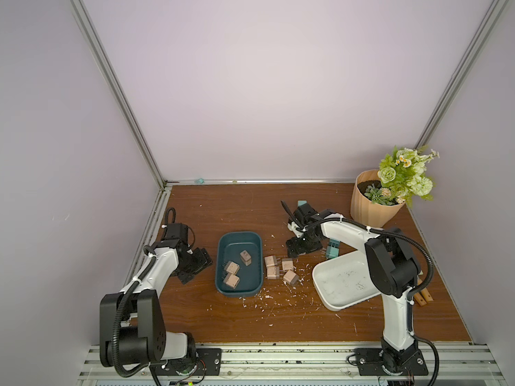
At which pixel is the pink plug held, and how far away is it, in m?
(231, 266), 0.916 m
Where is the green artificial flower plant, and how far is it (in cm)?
(401, 174), 87.1 cm
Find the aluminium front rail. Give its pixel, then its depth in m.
(459, 362), 0.757 m
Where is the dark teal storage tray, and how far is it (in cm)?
(231, 245), 99.5 cm
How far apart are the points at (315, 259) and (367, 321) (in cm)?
26.7
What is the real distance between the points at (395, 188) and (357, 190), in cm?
13.8
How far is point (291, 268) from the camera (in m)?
0.917
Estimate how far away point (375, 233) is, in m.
0.576
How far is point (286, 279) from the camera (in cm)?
89.4
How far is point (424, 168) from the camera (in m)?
0.850
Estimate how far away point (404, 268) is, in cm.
54.5
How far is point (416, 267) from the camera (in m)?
0.553
